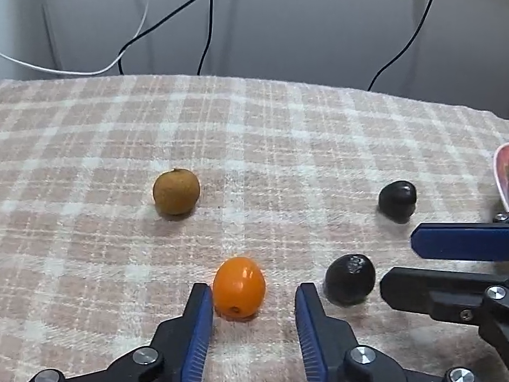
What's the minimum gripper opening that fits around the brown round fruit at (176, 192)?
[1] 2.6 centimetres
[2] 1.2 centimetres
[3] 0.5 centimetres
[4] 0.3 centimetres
1
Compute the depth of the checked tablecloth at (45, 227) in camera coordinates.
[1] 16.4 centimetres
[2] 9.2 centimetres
1
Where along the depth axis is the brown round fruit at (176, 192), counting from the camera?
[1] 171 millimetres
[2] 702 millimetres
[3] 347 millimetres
1
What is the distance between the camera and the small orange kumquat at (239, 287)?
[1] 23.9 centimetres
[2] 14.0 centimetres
2
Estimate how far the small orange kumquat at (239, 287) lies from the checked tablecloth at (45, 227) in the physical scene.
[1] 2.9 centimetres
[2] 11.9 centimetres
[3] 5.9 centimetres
2
